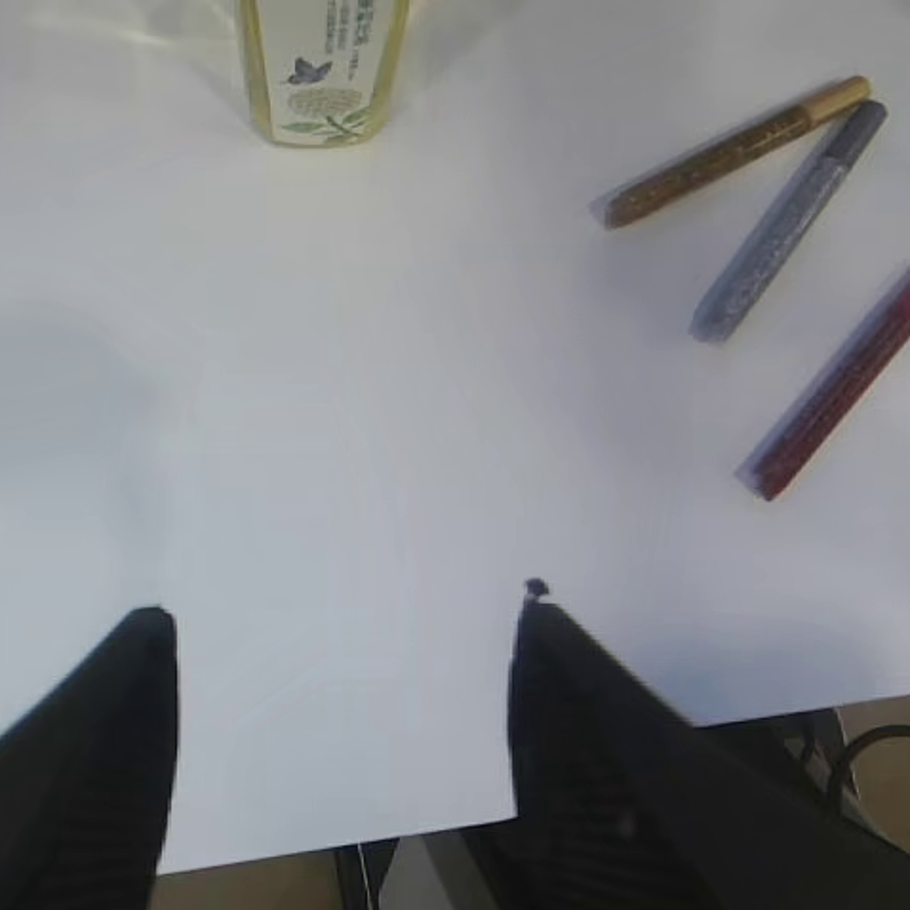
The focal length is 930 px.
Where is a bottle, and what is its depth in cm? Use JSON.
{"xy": [320, 58], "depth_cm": 32.5}
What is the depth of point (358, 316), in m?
0.40
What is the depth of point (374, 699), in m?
0.39
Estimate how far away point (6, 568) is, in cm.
38.7
